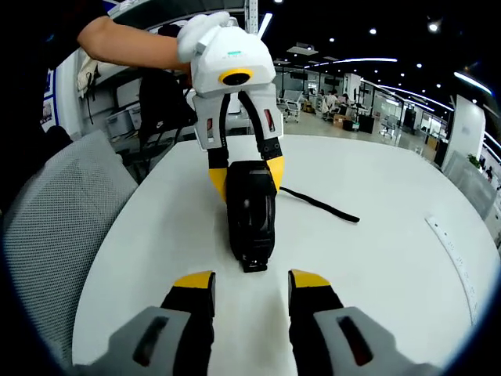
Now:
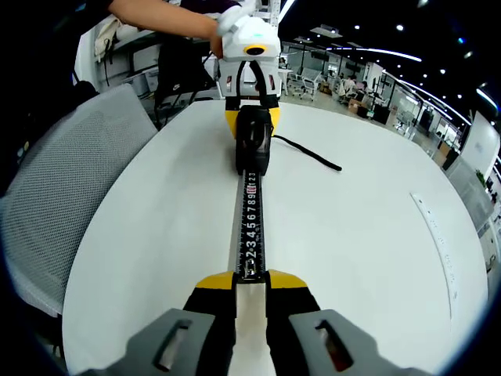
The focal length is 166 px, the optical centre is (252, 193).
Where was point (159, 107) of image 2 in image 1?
[145, 146]
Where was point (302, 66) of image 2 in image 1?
[283, 89]
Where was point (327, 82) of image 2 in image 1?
[309, 101]
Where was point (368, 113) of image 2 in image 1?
[353, 126]
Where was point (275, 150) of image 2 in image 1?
[280, 205]
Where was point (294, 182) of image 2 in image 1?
[309, 248]
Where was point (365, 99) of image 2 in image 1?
[348, 111]
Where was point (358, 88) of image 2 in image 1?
[340, 101]
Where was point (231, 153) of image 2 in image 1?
[224, 220]
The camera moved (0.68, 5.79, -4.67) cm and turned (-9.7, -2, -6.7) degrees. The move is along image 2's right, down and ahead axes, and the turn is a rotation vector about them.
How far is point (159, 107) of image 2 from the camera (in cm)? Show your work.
Same point in image 1: (145, 146)
Lens distortion: too large to triangulate
Depth ≈ 95.6 cm
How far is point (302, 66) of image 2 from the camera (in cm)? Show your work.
Same point in image 1: (283, 89)
Lens distortion: too large to triangulate
Depth ≈ 410.2 cm
